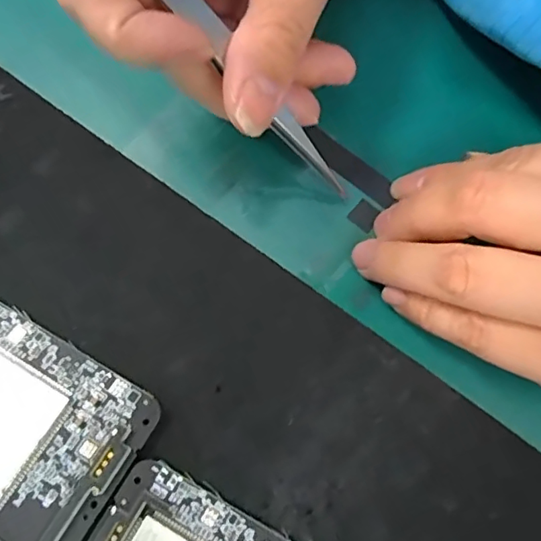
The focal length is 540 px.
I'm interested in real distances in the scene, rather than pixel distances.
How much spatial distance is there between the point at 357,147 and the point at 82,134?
102mm

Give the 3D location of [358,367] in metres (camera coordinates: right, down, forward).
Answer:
(0.027, 0.030, 0.165)

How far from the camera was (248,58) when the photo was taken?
0.155 metres

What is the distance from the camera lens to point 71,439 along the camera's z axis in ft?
0.484

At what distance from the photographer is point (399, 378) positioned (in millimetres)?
165

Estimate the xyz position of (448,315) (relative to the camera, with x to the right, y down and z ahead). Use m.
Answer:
(0.055, 0.014, 0.166)

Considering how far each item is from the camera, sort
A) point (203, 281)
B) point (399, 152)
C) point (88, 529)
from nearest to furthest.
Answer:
point (88, 529) < point (203, 281) < point (399, 152)

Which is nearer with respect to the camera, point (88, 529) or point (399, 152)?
point (88, 529)

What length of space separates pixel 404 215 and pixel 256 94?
64 mm

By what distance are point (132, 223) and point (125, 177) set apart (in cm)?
1.8

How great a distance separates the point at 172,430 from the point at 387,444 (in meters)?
0.063

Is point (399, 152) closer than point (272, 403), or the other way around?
point (272, 403)

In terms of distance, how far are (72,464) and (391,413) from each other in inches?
3.61

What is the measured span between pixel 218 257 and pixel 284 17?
75 mm

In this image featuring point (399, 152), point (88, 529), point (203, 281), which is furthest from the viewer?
point (399, 152)

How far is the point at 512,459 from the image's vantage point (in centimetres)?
15.6

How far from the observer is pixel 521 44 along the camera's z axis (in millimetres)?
183

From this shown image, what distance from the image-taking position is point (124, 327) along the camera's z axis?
0.165m

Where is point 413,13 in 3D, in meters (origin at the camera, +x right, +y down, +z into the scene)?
(0.059, -0.106, 0.223)

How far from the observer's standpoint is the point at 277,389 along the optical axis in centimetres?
16.1

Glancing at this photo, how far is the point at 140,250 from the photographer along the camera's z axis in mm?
174

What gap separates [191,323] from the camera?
16.8cm
